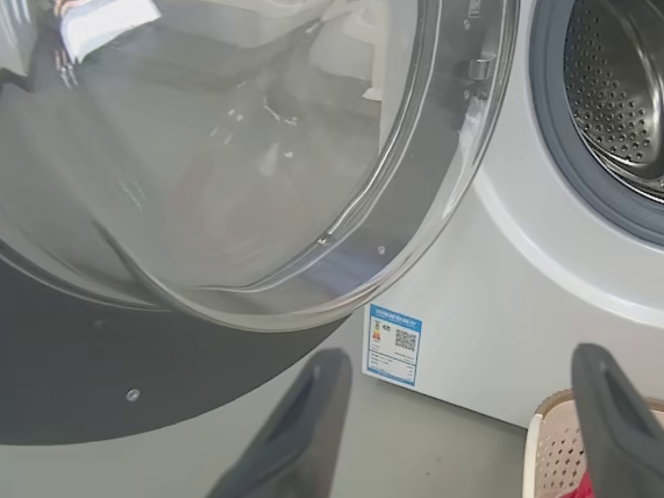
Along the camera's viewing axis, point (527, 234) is 58.0 cm out.
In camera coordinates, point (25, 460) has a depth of 60.3 cm.
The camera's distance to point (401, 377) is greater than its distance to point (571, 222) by 14.1 cm.
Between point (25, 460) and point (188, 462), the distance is 15.2 cm.
